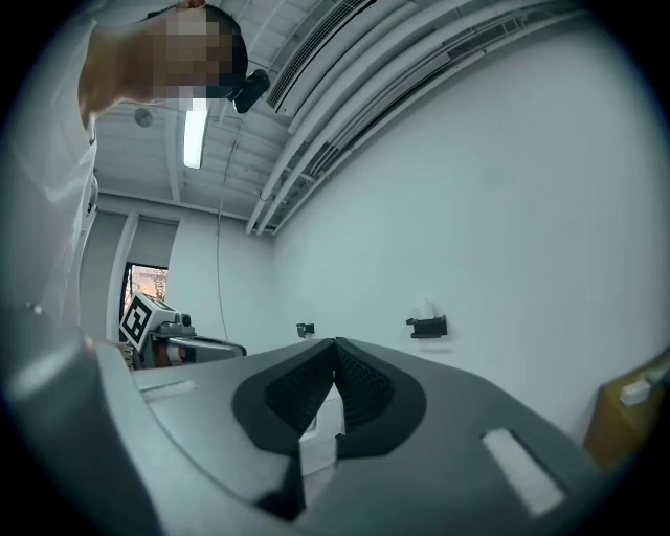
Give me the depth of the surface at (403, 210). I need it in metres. Around 0.89 metres.
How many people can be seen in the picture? One person
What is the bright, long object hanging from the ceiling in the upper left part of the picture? A fluorescent-style light fixture
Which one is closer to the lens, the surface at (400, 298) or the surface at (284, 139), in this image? The surface at (400, 298).
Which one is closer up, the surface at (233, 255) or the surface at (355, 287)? The surface at (355, 287).
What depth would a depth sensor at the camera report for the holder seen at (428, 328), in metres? Around 0.68 metres.
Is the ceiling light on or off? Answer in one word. On
